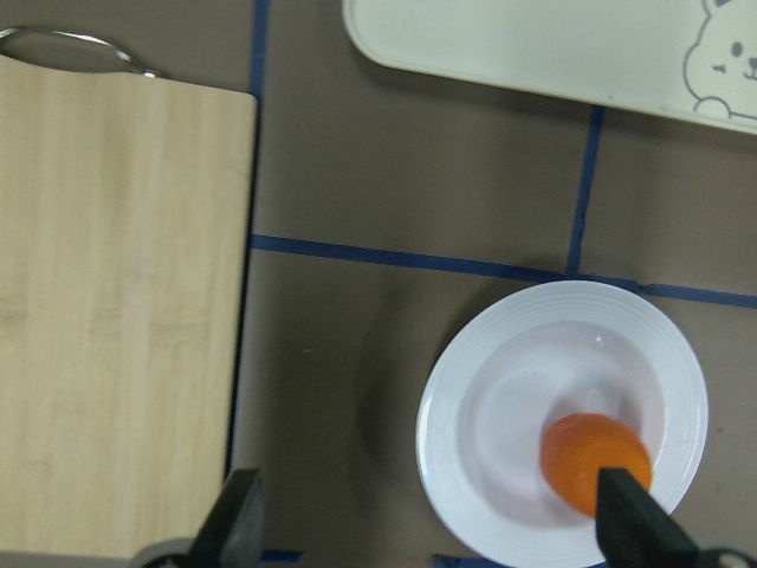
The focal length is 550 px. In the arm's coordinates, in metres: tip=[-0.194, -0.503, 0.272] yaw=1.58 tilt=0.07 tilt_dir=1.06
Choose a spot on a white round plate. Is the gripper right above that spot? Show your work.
White round plate: pixel (558, 349)
Spot straight below the gripper: (375, 310)
Offset right in the image ≈ 0.145 m
Offset up in the image ≈ -0.033 m
Image right, in the arm's axes = (cos(yaw), sin(yaw)) = (cos(1.58), sin(1.58)) = (-0.009, 1.000)
Image up, in the arm's axes = (-sin(yaw), cos(yaw)) = (-1.000, -0.009)
Move = offset right * image right + offset up * image up = 0.145 * (-0.009, 1.000) + (-0.033) * (-1.000, -0.009) = (0.032, 0.145) m
Target = tip + move = (-0.194, -0.503) + (0.032, 0.145) = (-0.162, -0.358) m
Length of the move = sqrt(0.032^2 + 0.145^2) = 0.148 m
Lined up (within 0.02 m)? 0.148 >= 0.02, so no
